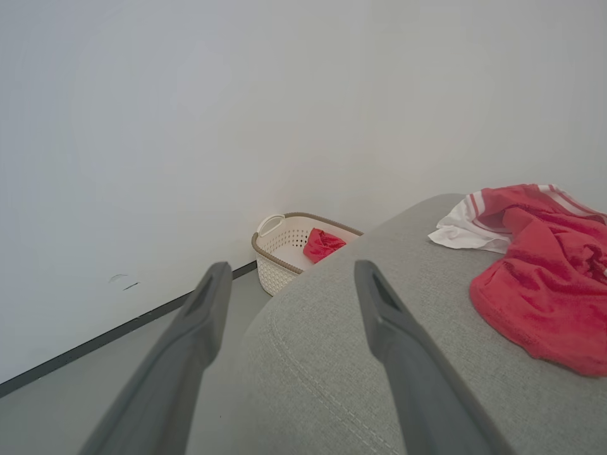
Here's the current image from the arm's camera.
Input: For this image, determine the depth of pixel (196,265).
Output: About 0.781 m.
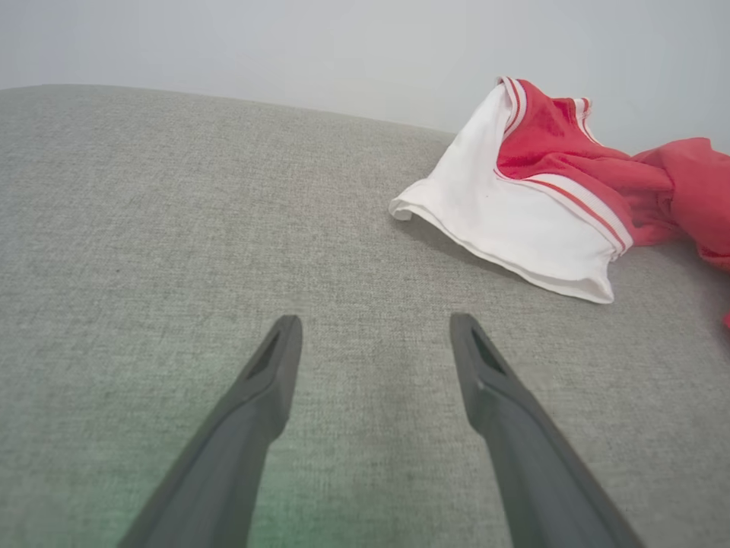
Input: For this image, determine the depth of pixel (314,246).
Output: About 0.179 m.
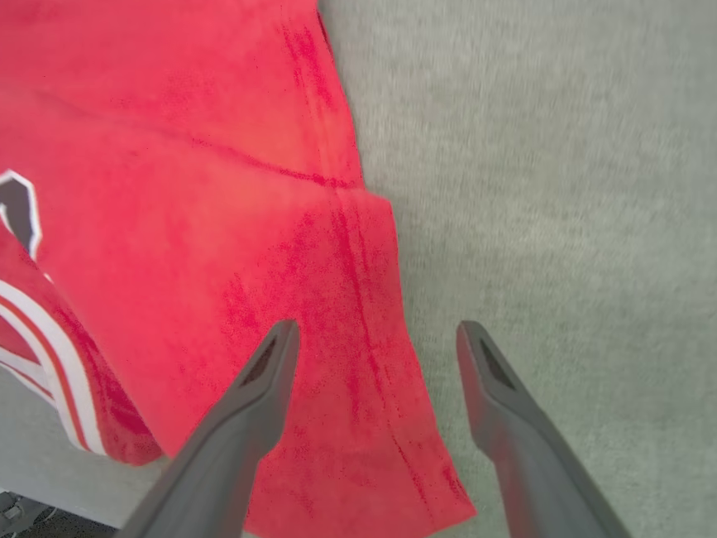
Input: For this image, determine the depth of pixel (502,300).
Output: About 0.157 m.
